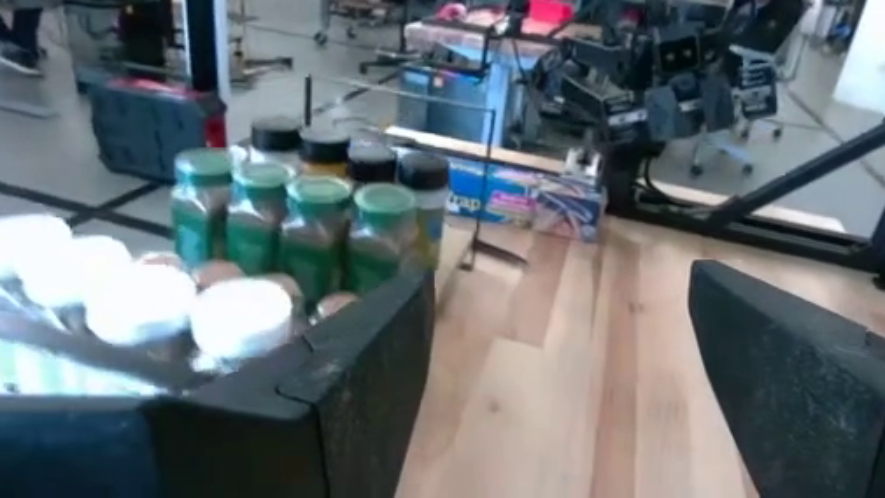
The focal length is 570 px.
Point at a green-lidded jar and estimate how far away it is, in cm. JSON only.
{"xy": [319, 193], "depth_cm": 39.6}
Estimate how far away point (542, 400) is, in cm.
45.5
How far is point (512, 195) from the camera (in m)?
0.731
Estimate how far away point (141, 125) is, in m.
2.578
